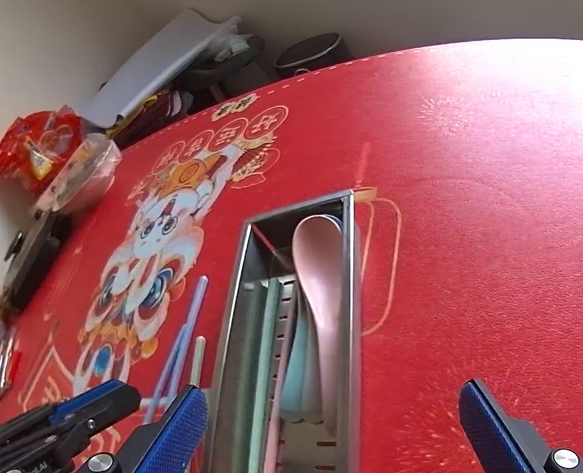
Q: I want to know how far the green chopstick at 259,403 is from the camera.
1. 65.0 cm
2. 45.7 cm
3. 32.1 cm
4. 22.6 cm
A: 4. 22.6 cm
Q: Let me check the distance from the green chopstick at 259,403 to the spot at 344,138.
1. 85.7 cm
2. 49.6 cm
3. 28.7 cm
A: 3. 28.7 cm
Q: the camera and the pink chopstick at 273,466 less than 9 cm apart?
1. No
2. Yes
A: 1. No
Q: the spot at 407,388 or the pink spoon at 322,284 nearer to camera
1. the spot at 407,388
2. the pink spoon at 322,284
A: 1. the spot at 407,388
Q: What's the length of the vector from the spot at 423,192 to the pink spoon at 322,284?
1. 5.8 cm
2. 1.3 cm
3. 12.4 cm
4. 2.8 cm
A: 3. 12.4 cm
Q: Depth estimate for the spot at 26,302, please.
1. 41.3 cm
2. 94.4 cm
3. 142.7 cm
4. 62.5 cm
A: 4. 62.5 cm
